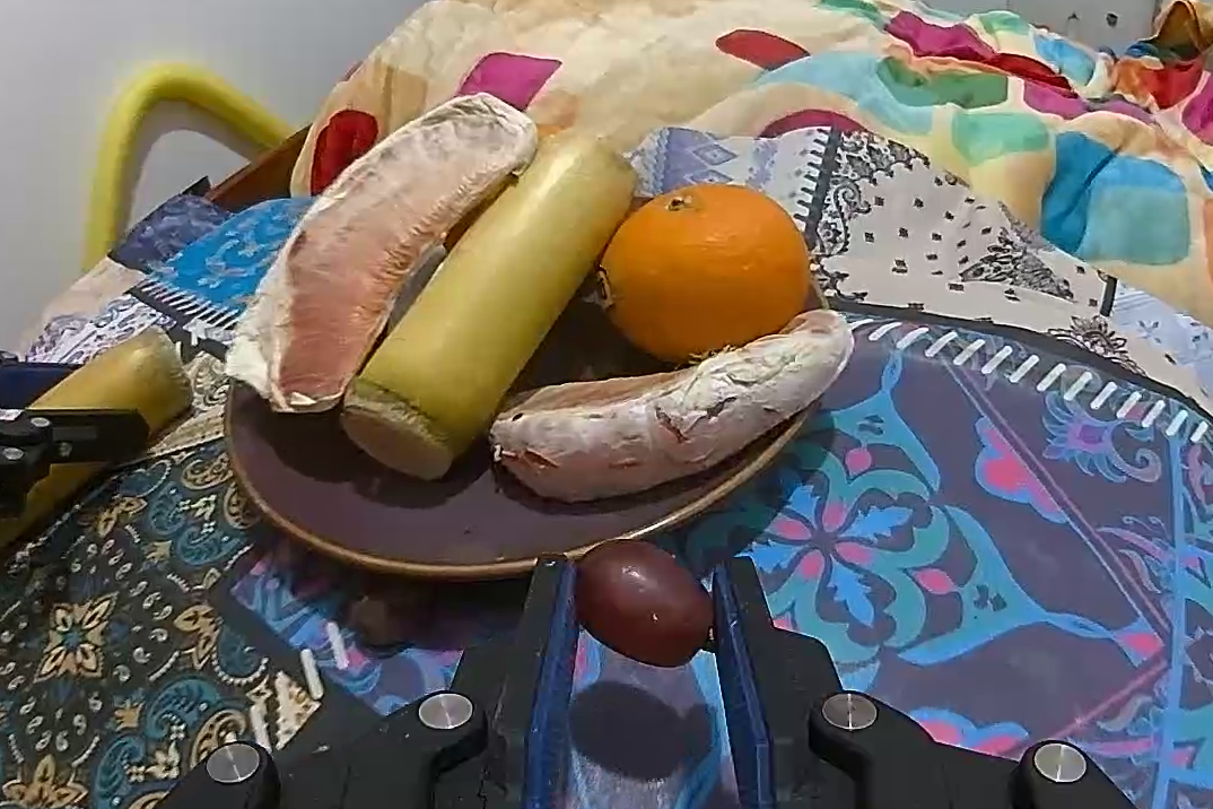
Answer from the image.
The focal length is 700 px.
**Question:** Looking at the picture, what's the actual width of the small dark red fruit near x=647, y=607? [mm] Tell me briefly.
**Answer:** Approximately 25 mm.

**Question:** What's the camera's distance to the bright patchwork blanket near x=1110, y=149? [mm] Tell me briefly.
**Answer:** 420 mm.

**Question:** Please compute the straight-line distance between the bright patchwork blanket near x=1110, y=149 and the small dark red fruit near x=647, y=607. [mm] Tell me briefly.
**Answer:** 530 mm

